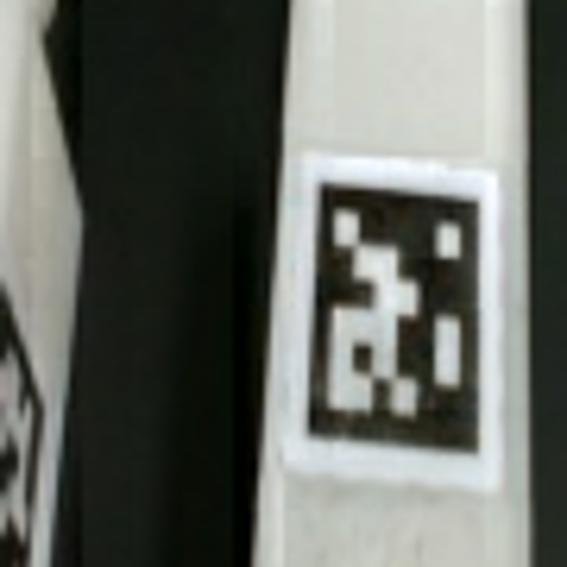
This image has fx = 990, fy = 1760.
how far away is the spot at pixel (532, 330) from the camera in this shot
Use inches. Number only.
=> 5.9
What distance is the spot at pixel (122, 15) from the camera at in inches? Number only.
=> 6.7
What depth does the camera see the spot at pixel (248, 450) at in inches? Number only.
=> 5.7
How far away from the viewer does the spot at pixel (400, 299) sit in inches? Number only.
=> 4.5
I want to know how far the spot at pixel (418, 337) is from the camera. Use inches. Number only.
=> 4.4
In this photo, does the spot at pixel (381, 393) lie less than 8.9 in from the point the shot was taken from?
=> Yep
Give me the range from the camera to the spot at pixel (374, 324). Use inches. Number only.
=> 4.5
Please give distance of the spot at pixel (532, 330) from the spot at pixel (248, 450). Use inches. Number only.
=> 1.7
